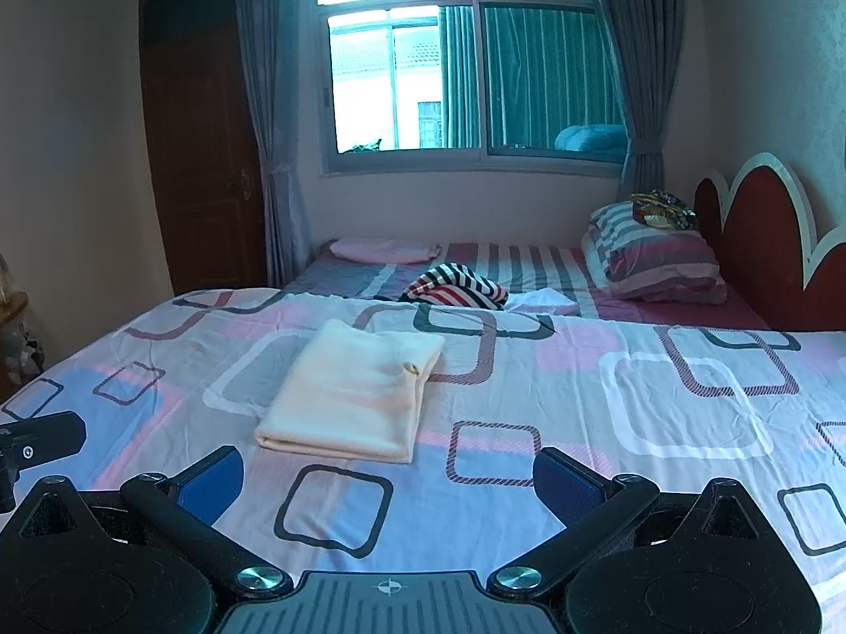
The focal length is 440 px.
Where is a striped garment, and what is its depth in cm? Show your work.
Position in the image: (447, 284)
Edges: (413, 281), (504, 289)
Size in the image = sqrt((504 - 413)**2 + (289 - 281)**2) = 91 px
Real size ~ 28.4 cm
Depth = focal length * real size / size in the image = 440 * 28.4 / 91 = 137.3 cm
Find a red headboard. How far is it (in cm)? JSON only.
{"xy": [755, 212], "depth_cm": 118.2}
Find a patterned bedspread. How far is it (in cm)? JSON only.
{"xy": [677, 406], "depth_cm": 50.5}
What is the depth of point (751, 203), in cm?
120.0
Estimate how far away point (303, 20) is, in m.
1.821
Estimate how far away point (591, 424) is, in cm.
48.7
